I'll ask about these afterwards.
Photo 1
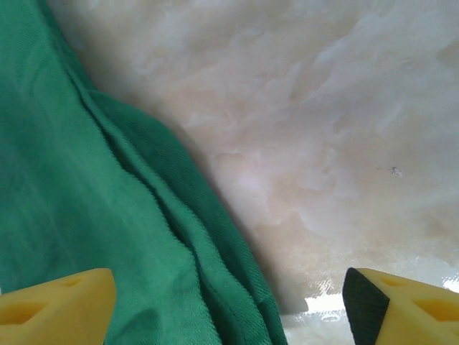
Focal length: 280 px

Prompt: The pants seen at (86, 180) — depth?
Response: approx. 0.207 m

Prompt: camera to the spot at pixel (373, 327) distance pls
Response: approx. 0.077 m

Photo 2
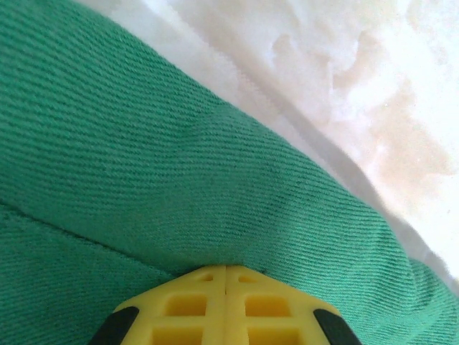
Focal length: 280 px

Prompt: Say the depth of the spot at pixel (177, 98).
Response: approx. 0.072 m

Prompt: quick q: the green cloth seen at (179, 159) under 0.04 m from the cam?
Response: no

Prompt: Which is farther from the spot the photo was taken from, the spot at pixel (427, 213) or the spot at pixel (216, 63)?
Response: the spot at pixel (427, 213)

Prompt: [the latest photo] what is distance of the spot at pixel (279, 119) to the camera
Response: approx. 0.090 m

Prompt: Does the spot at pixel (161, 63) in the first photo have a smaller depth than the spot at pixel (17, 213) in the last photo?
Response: no

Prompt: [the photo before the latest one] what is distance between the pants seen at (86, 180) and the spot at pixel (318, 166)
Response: approx. 0.163 m

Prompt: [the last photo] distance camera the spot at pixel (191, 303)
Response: approx. 0.072 m

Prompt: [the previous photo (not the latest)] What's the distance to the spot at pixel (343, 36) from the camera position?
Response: approx. 0.145 m

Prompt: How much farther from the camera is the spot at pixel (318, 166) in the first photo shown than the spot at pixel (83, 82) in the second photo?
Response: 0.092 m

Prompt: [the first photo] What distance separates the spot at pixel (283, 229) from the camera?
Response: approx. 0.166 m

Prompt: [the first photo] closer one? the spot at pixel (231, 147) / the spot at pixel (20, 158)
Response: the spot at pixel (231, 147)

